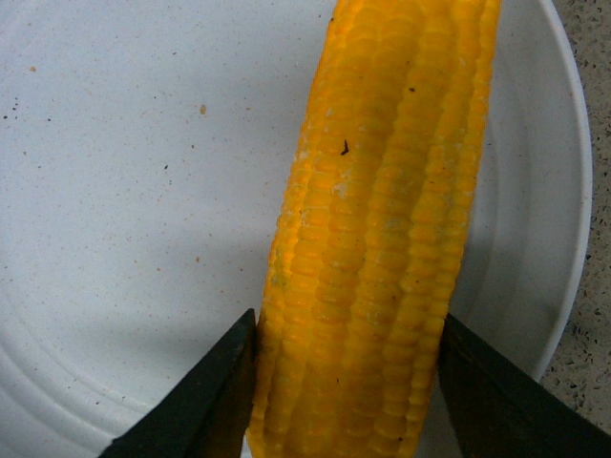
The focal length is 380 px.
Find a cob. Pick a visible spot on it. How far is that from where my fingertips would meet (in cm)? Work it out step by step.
Where the fingertips would meet: pixel (335, 318), depth ≈ 10.0 cm
Cob: pixel (366, 253), depth ≈ 7.9 cm
Ahead = object depth − fingertip depth = 7.9 − 10.0 = -2.1 cm
Right of the fingertips ≈ 0.5 cm
Down from the fingertips ≈ -1.8 cm
Total distance = √(ahead² + right² + down²) = √((-2.1)² + 0.5² + (-1.8)²) = 2.8 cm
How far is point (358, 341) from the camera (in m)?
0.080
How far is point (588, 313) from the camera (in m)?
0.131
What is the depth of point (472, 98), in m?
0.081
